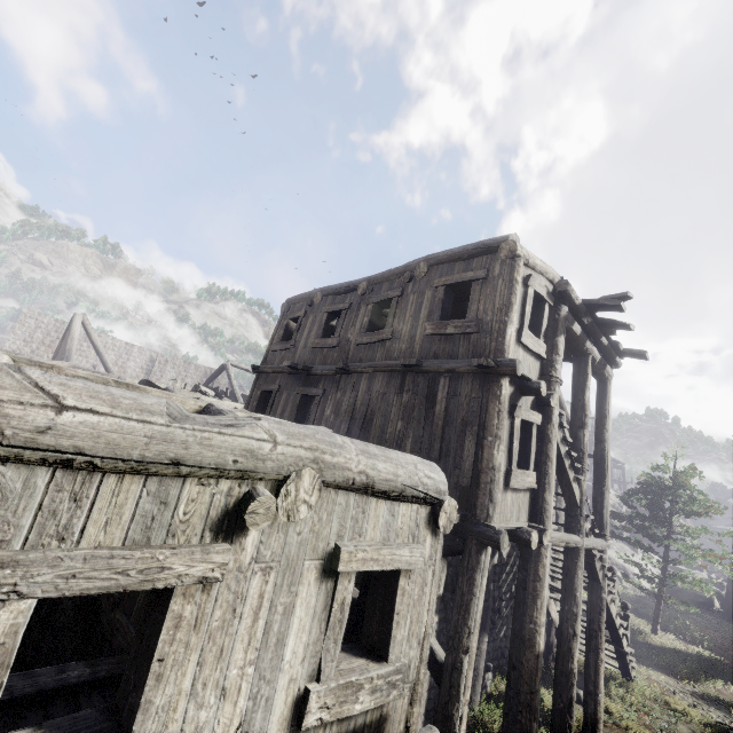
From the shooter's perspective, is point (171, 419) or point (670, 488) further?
point (670, 488)

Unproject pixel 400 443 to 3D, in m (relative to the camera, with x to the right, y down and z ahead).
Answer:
(0.71, 1.63, 7.74)

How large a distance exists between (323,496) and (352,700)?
188 cm

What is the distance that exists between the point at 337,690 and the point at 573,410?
8.94m

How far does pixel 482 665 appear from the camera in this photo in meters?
9.45

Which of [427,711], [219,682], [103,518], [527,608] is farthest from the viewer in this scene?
[427,711]

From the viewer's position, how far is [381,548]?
361cm

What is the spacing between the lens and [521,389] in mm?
7312

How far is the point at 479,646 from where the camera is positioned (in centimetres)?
949

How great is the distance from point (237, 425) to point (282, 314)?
11.5 meters

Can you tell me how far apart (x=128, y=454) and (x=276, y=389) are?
9813 mm

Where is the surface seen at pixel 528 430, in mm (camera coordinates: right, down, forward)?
(3401, 1334, 7691)

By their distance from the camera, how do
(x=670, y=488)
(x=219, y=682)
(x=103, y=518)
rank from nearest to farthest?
(x=103, y=518) → (x=219, y=682) → (x=670, y=488)

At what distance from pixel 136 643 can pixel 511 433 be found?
623 centimetres

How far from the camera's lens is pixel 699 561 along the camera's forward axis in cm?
3172

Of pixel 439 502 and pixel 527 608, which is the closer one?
pixel 439 502

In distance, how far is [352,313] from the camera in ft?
35.3

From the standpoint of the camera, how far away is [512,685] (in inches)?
263

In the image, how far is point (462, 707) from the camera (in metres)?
5.25

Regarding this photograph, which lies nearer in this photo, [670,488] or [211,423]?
[211,423]

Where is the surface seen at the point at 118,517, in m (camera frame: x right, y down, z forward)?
(-1.51, 0.92, 2.24)

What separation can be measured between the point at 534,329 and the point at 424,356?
2601 millimetres

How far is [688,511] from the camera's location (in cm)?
1780
